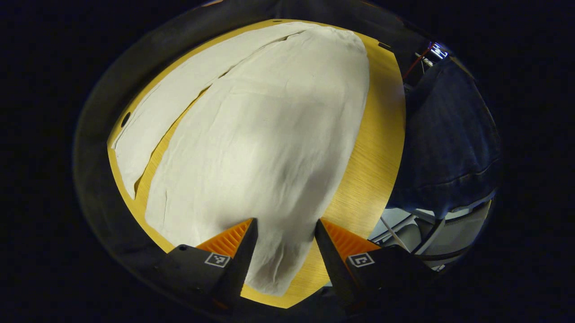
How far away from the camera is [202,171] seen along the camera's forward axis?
15.0cm

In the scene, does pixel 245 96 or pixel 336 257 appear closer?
pixel 336 257

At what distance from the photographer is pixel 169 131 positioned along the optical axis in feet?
0.55

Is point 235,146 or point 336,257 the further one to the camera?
point 235,146

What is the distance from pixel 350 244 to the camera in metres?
0.09

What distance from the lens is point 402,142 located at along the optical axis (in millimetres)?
162

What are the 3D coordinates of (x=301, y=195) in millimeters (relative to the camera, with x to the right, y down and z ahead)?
(15, 37, 147)

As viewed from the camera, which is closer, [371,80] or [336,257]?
[336,257]

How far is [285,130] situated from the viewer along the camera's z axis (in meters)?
0.16

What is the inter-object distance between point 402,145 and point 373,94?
0.10 metres

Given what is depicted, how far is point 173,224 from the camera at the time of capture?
0.13 m

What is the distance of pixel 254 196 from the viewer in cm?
14.5

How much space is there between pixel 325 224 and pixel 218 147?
0.15m

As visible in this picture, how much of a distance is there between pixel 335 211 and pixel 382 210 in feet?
0.22

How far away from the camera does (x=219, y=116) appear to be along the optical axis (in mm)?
164

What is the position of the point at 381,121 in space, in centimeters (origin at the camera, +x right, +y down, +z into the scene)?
(13.5, -6.9, 16.7)

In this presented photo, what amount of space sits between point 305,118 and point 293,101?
0.107 ft
